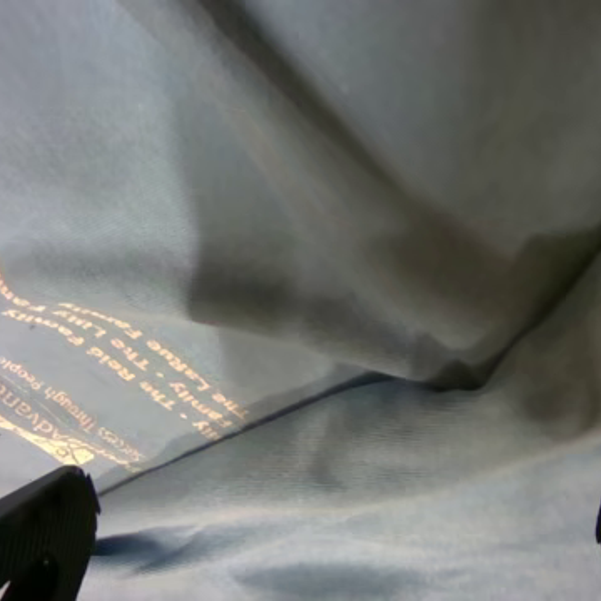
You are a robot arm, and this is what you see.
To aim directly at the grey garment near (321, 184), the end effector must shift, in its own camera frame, up.
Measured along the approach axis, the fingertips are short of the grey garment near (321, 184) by 0.038 meters.
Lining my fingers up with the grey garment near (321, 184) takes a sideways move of 0.005 meters to the left.
